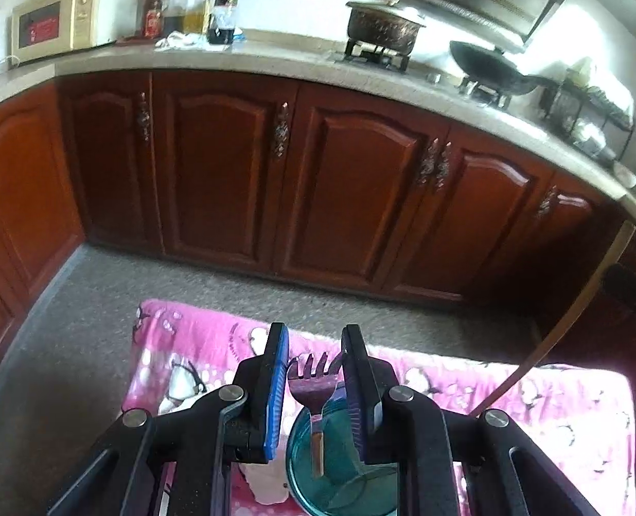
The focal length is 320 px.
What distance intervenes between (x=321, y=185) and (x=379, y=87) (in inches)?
12.79

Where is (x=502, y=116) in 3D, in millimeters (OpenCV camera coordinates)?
(523, -400, 723)

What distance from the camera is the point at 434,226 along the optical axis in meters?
0.943

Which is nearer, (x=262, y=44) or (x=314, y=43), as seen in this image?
(x=262, y=44)

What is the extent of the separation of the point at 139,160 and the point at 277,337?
960 mm

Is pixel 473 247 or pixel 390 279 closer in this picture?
pixel 473 247

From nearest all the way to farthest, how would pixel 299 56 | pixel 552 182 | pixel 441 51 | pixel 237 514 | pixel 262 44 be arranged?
pixel 237 514 → pixel 299 56 → pixel 552 182 → pixel 262 44 → pixel 441 51

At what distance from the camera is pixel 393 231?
0.967 meters

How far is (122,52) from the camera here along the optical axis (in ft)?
2.075

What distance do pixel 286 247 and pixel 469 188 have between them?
0.608 metres

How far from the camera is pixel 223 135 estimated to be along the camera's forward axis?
79.0 centimetres

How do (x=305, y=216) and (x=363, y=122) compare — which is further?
(x=305, y=216)

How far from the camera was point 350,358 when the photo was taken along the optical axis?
0.330 feet

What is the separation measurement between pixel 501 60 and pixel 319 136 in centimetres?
62.4

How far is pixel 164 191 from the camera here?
91.3 cm

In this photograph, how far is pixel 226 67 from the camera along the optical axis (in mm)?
652

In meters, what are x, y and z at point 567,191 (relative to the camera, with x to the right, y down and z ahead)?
(0.830, -0.221, 0.797)

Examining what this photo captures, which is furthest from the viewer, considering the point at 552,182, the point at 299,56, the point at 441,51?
the point at 441,51

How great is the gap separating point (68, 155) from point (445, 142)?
1.214 m

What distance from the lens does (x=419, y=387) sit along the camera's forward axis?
35.2cm

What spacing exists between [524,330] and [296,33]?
1.651m

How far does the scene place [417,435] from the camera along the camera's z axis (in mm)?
64

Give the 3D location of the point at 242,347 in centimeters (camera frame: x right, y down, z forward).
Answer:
(-8.6, 10.2, 34.7)
